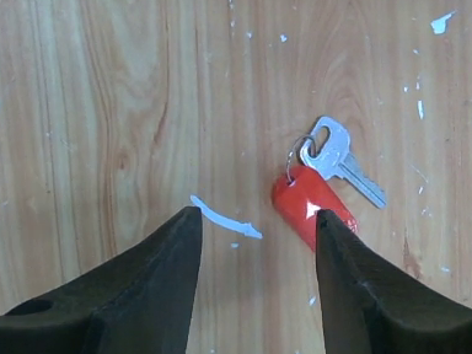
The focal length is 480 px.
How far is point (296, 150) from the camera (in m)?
0.193
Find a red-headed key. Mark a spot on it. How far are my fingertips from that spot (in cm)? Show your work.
Where the fingertips would meet: pixel (257, 221), depth ≈ 14.9 cm
Red-headed key: pixel (296, 198), depth ≈ 18.7 cm
Ahead = object depth − fingertip depth = 18.7 − 14.9 = 3.8 cm
Right of the fingertips ≈ 1.4 cm
Down from the fingertips ≈ -0.4 cm
Straight-line distance = √(ahead² + right² + down²) = √(3.8² + 1.4² + (-0.4)²) = 4.1 cm
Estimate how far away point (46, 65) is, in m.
0.147
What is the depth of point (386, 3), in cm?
20.9
